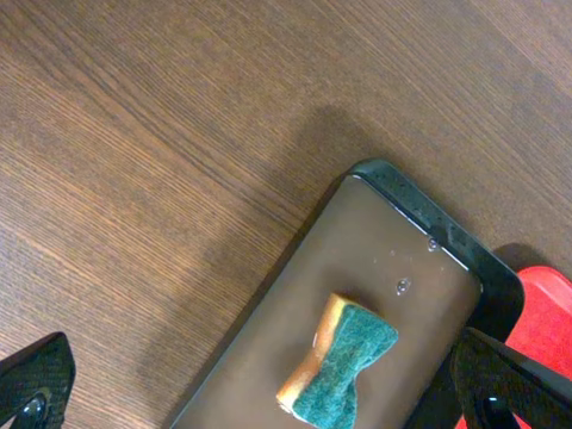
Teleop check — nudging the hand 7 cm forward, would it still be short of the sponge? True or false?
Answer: True
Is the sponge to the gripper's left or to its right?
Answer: Right
